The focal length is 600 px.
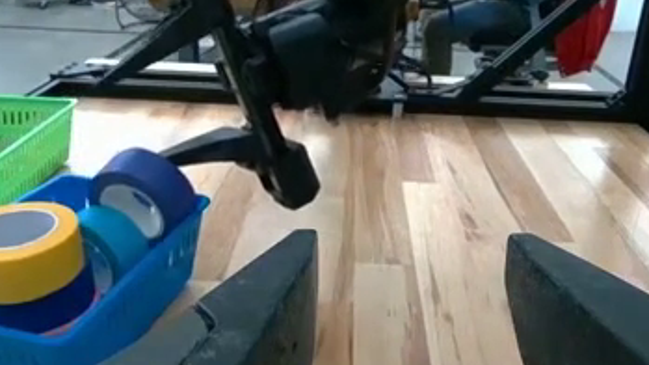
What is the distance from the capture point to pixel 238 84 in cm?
38.1

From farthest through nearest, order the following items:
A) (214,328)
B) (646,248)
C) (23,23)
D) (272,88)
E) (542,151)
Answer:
(23,23) → (542,151) → (646,248) → (272,88) → (214,328)

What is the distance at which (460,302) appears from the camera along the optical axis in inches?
15.29

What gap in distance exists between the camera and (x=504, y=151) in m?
0.651

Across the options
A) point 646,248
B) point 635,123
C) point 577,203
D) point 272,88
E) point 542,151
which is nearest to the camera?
point 272,88

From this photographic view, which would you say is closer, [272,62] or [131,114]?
[272,62]

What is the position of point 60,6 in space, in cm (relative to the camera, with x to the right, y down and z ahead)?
(-185.6, -124.2, 433.1)

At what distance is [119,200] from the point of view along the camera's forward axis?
0.371 metres

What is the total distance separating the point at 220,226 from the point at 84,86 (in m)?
0.421

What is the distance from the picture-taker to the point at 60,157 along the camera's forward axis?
585mm

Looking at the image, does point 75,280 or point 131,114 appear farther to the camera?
point 131,114

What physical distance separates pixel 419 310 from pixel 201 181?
0.261m

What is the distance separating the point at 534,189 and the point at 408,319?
248 mm

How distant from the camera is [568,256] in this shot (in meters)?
0.091

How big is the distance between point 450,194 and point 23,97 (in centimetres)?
40.9

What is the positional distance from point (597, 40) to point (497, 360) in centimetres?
197.8

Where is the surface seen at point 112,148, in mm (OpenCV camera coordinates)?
(-218, -36, 636)

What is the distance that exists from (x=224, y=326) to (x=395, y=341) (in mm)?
296

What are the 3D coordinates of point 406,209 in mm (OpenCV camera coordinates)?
(70, 23, 510)

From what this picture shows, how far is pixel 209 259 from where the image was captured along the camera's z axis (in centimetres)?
43.6

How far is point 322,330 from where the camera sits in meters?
0.362

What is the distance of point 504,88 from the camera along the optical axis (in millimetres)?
821

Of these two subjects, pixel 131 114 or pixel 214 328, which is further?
pixel 131 114
